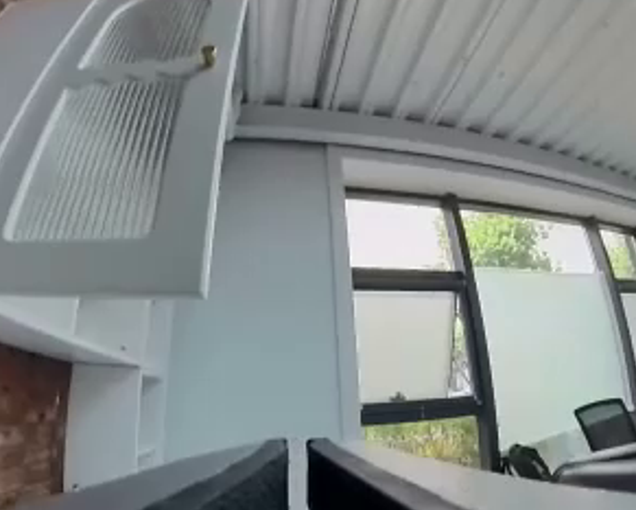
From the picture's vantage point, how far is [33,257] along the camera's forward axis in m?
0.273

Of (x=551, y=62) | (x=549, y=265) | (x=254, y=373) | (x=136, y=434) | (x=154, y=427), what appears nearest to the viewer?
(x=136, y=434)

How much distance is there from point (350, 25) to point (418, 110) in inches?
31.16

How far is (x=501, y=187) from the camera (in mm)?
2402

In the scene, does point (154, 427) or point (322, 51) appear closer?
point (154, 427)

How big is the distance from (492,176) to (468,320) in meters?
1.081

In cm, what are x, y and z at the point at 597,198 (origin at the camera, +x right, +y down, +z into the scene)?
(248.9, -53.8, 247.7)

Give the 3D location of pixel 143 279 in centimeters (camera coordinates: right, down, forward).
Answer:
(-15.8, 2.0, 27.5)

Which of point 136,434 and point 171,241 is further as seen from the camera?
point 136,434

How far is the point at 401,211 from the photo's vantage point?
2472 mm

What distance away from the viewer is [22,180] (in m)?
0.306

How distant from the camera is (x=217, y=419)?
1.375m

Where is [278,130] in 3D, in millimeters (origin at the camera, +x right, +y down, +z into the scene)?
(-239, -781, 2000)

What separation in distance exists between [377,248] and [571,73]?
1.762 m

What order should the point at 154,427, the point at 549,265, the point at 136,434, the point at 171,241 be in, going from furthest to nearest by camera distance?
the point at 549,265 → the point at 154,427 → the point at 136,434 → the point at 171,241

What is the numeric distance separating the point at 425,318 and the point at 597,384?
5.408ft

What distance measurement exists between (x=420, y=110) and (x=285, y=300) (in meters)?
1.581

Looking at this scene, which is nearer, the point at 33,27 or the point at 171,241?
the point at 171,241

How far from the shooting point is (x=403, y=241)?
2359mm

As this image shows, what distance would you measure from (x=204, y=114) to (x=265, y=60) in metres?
1.720

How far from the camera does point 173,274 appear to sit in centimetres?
27.9

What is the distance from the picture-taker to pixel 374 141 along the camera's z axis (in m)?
2.130

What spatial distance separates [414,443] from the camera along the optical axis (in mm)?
1780
